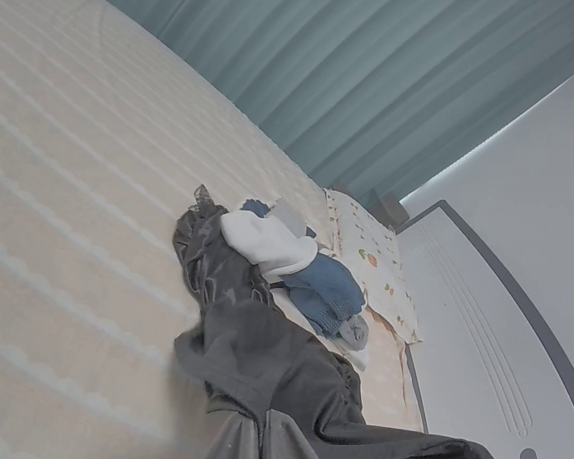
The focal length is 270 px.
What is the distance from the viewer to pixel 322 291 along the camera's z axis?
0.501 metres

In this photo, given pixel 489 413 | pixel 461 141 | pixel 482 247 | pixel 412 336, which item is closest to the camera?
pixel 489 413

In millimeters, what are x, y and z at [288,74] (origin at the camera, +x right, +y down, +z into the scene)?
(20, -842, 1419)

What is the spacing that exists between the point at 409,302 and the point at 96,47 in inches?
50.33

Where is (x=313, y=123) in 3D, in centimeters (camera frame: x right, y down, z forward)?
(15.3, -60.5, 154.3)

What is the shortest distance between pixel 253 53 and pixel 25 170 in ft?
4.667

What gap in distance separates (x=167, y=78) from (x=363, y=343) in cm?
97.1

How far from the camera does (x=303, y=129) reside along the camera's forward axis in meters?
1.563

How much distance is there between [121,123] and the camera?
0.477 m

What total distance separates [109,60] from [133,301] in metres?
0.706

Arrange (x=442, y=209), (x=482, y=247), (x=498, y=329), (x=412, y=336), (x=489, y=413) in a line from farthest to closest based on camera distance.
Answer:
(x=442, y=209)
(x=482, y=247)
(x=412, y=336)
(x=498, y=329)
(x=489, y=413)

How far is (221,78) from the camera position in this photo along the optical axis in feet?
4.733

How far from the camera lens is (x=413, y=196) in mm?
1632

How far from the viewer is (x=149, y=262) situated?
0.335 m

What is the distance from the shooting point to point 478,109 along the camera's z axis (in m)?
1.402

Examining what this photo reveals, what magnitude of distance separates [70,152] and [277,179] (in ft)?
2.215

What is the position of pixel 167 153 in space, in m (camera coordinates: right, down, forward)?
(-0.242, -0.163, 0.533)

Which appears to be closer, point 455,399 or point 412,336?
point 455,399

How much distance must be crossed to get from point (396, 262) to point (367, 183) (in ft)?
2.397

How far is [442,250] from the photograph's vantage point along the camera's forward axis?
3.605 feet

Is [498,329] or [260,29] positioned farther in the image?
[260,29]

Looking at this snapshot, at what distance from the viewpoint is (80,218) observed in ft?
0.949
